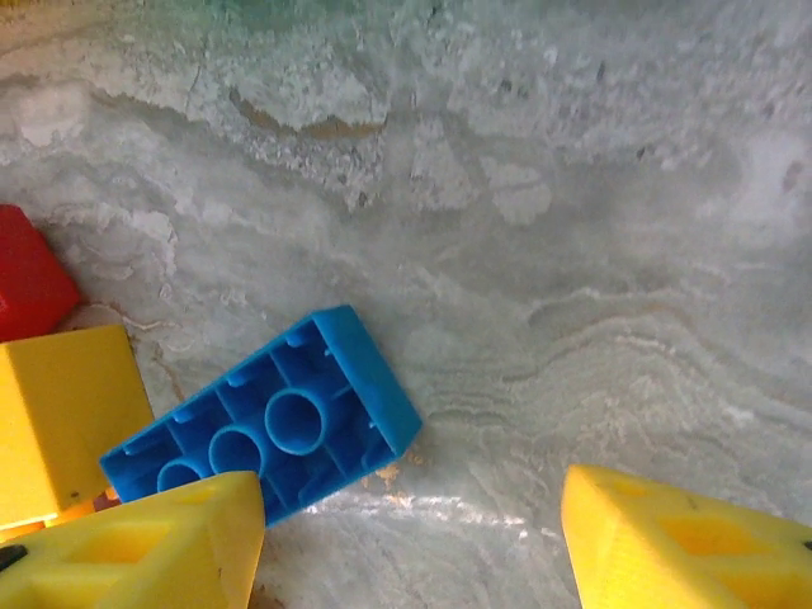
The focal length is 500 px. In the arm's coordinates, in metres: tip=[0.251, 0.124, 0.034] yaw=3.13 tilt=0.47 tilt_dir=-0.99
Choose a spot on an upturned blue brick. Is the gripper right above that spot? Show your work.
Upturned blue brick: at (267, 425)
Where the gripper would land: (438, 453)
Gap right in the image ≈ -0.029 m
Gap up in the image ≈ 0.012 m
Image right, in the arm's axes = (cos(yaw), sin(yaw)) = (cos(3.13), sin(3.13)) = (-1.000, 0.012)
Image up, in the arm's axes = (-sin(yaw), cos(yaw)) = (-0.012, -1.000)
Move = gap right × image right + gap up × image up = -0.029 × (-1.000, 0.012) + 0.012 × (-0.012, -1.000) = (0.029, -0.012) m
Goal = tip + move = (0.251, 0.124) + (0.029, -0.012) = (0.280, 0.112) m
Distance to move = √(0.029² + (-0.012)²) = 0.031 m
Lined up (within 0.02 m)? 0.031 ≥ 0.02, so no
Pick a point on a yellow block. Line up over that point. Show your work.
Yellow block: at (64, 400)
Where the gripper would land: (438, 453)
Gap right in the image ≈ -0.080 m
Gap up in the image ≈ 0.014 m
Image right, in the arm's axes = (cos(yaw), sin(yaw)) = (cos(3.13), sin(3.13)) = (-1.000, 0.012)
Image up, in the arm's axes = (-sin(yaw), cos(yaw)) = (-0.012, -1.000)
Move = gap right × image right + gap up × image up = -0.080 × (-1.000, 0.012) + 0.014 × (-0.012, -1.000) = (0.080, -0.015) m
Goal = tip + move = (0.251, 0.124) + (0.080, -0.015) = (0.331, 0.109) m
Distance to move = √(0.080² + (-0.015)²) = 0.081 m
Lined up already (within 0.02 m)? 0.081 ≥ 0.02, so no
